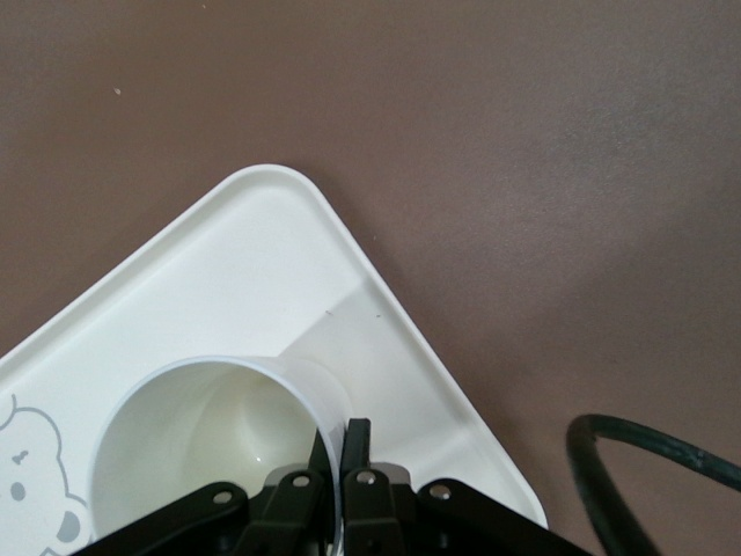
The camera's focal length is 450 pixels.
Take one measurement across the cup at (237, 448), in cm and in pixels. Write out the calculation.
Real span: about 7.2 cm
Edges: (98, 443), (340, 452)
Span in the image = sqrt((340 - 98)^2 + (452 - 443)^2) = 242 px
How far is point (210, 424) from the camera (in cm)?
18.2
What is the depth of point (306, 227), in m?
0.215
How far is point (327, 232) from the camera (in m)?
0.213
